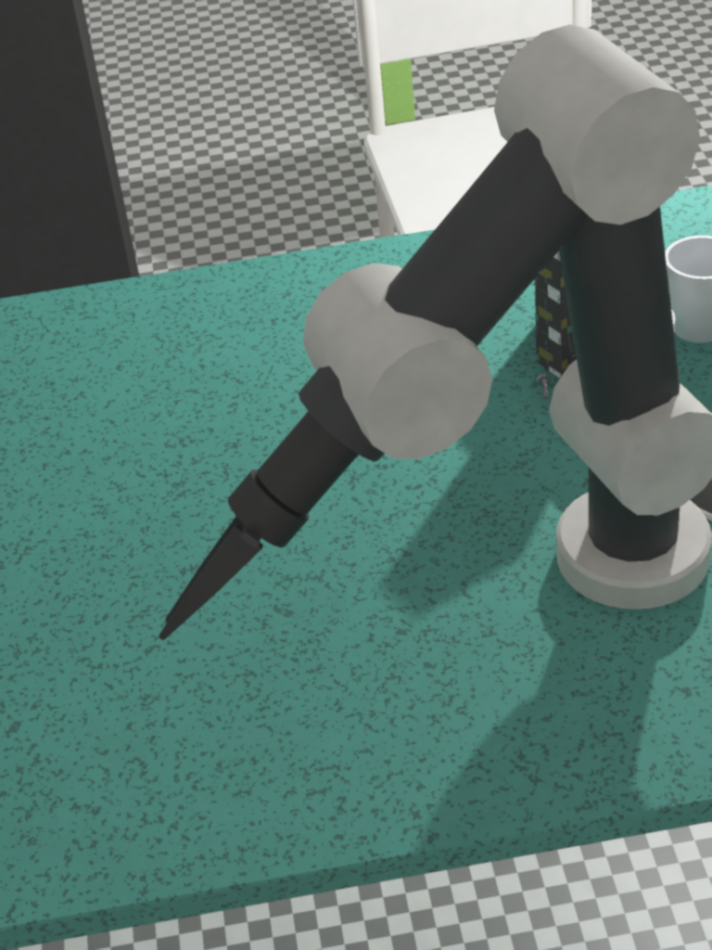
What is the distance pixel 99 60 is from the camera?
4.37m

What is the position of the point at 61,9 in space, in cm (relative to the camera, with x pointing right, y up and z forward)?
(-43.6, 68.9, 249.2)

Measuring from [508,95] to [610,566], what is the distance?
469 mm

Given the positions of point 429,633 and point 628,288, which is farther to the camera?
point 429,633

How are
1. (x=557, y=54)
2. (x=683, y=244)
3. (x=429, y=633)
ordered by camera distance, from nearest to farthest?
(x=557, y=54) → (x=429, y=633) → (x=683, y=244)

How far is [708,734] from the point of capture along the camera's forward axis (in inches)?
56.00

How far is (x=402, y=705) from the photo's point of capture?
4.844ft

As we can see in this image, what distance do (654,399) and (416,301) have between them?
257 millimetres

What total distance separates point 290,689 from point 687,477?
397 millimetres

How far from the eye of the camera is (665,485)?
57.27 inches

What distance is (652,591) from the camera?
4.983 ft

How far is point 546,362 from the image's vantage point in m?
1.81

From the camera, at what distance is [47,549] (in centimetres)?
167.1

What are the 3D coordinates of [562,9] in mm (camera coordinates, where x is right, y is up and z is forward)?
(364, 820, 2967)

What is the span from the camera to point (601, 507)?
4.968ft

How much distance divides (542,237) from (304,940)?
135.7 centimetres

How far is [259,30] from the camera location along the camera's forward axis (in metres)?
4.42

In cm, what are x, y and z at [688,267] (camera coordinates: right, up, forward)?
(36.3, 22.6, 183.6)

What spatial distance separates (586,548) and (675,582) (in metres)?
0.09

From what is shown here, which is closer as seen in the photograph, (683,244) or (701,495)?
(701,495)

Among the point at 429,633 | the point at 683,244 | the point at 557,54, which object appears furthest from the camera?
the point at 683,244

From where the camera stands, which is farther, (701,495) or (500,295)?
(701,495)

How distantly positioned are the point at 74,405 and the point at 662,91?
2.805ft
